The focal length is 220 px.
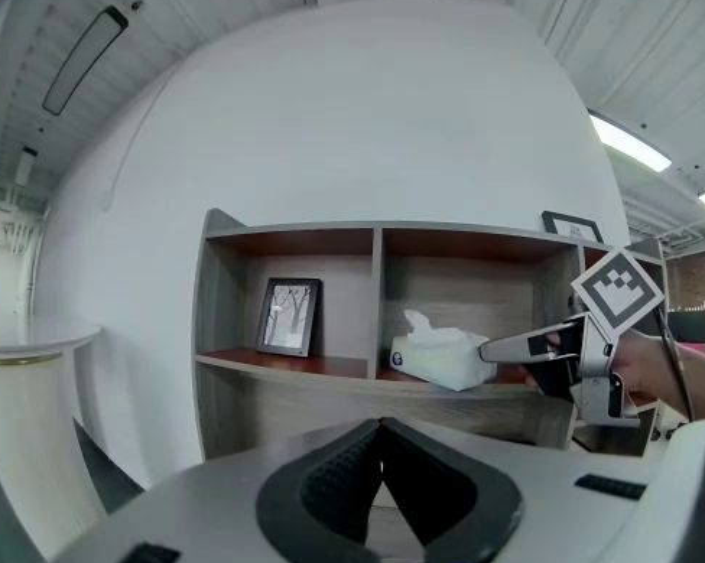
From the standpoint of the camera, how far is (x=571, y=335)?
148 mm

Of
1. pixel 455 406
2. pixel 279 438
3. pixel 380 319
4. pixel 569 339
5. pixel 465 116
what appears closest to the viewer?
pixel 569 339

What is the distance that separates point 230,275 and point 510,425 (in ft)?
2.081

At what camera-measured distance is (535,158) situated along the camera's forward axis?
38.4 cm

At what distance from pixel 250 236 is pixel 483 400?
0.506 meters

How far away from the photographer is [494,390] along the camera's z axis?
0.225m

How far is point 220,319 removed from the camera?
388 millimetres

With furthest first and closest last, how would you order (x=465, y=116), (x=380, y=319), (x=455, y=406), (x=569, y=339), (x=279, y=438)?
(x=465, y=116), (x=279, y=438), (x=455, y=406), (x=380, y=319), (x=569, y=339)

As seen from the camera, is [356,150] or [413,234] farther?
[356,150]

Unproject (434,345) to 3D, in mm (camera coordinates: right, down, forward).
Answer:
(102, 80, 253)

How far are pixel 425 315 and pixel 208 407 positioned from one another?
440 mm

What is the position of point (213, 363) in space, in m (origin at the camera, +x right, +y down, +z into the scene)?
(-0.230, 0.127, 0.313)

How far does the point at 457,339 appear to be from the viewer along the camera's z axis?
0.245 meters

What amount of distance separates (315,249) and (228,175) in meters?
0.387

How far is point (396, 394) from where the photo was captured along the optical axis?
0.363 meters

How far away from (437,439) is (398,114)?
0.629 metres

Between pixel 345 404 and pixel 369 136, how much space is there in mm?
591

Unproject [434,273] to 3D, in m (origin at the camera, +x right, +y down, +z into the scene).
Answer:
(0.153, -0.017, 0.395)

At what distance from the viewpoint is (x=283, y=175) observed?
0.501 m

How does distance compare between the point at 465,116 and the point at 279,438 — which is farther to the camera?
the point at 465,116

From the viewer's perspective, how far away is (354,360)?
0.376 meters

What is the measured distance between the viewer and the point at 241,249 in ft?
1.373

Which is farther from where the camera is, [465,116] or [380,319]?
[465,116]
